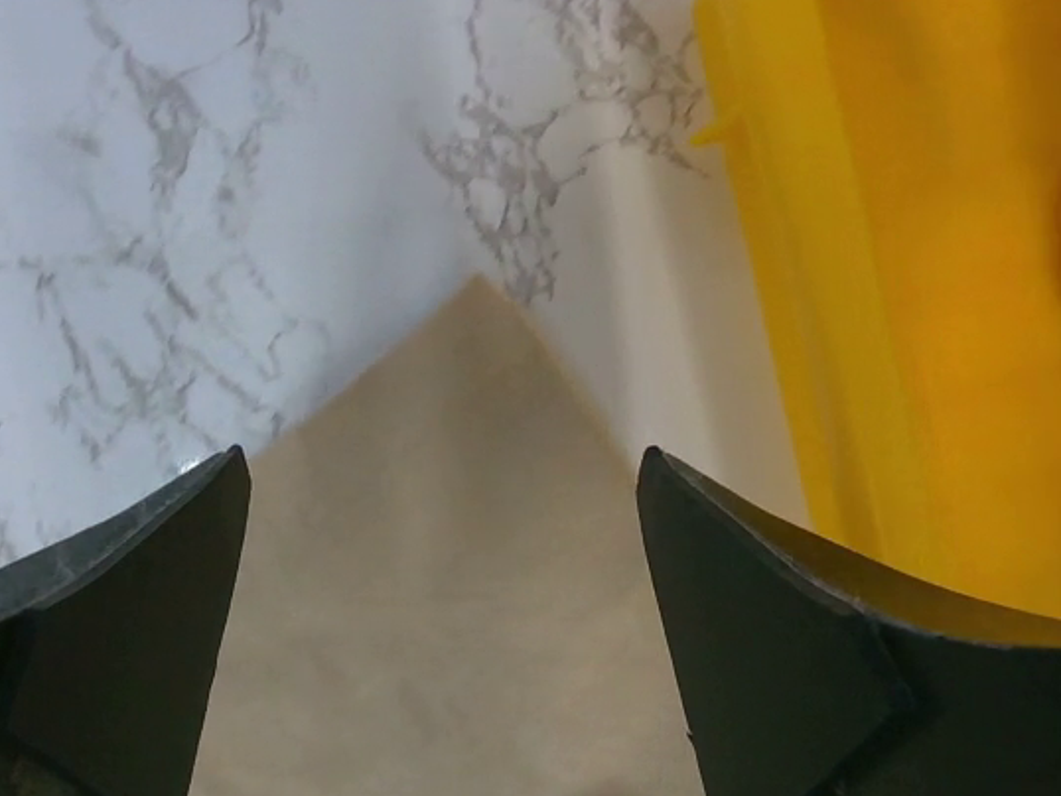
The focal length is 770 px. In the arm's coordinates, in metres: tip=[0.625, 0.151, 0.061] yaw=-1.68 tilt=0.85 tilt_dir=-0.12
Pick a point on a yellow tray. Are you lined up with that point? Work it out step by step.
Yellow tray: at (894, 34)
Spot straight below the gripper: (439, 449)
Gap right in the image ~ 0.107 m
Gap up in the image ~ 0.097 m
Image right, in the arm's axes = (cos(yaw), sin(yaw)) = (cos(-1.68), sin(-1.68)) = (-0.109, -0.994)
Image up, in the arm's axes = (-sin(yaw), cos(yaw)) = (0.994, -0.109)
Move = gap right * image right + gap up * image up = 0.107 * (-0.109, -0.994) + 0.097 * (0.994, -0.109) = (0.085, -0.117) m
Goal = tip + move = (0.625, 0.151) + (0.085, -0.117) = (0.710, 0.034) m
Distance to move = sqrt(0.085**2 + (-0.117)**2) = 0.145 m
Lined up (within 0.02 m)? 0.145 >= 0.02, so no
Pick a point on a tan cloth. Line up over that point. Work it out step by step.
Tan cloth: at (446, 659)
Spot straight below the gripper: (439, 449)
Gap right in the image ~ 0.001 m
Gap up in the image ~ -0.053 m
Image right, in the arm's axes = (cos(yaw), sin(yaw)) = (cos(-1.68), sin(-1.68)) = (-0.109, -0.994)
Image up, in the arm's axes = (-sin(yaw), cos(yaw)) = (0.994, -0.109)
Move = gap right * image right + gap up * image up = 0.001 * (-0.109, -0.994) + (-0.053) * (0.994, -0.109) = (-0.053, 0.005) m
Goal = tip + move = (0.625, 0.151) + (-0.053, 0.005) = (0.572, 0.156) m
Distance to move = sqrt((-0.053)**2 + 0.005**2) = 0.053 m
Already lined up (within 0.02 m)? 0.053 >= 0.02, so no
